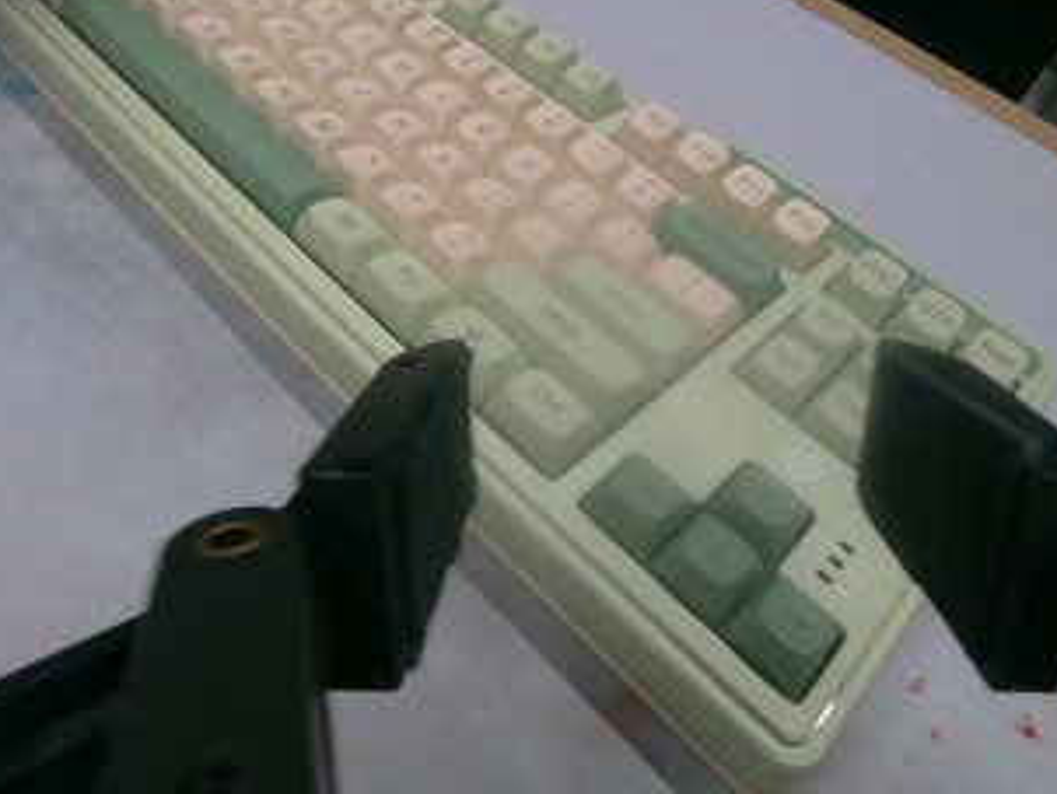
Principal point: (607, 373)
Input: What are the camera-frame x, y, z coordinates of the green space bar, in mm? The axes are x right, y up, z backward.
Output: [-84, 50, -193]
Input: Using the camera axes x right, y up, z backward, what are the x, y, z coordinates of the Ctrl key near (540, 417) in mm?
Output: [-14, -9, -163]
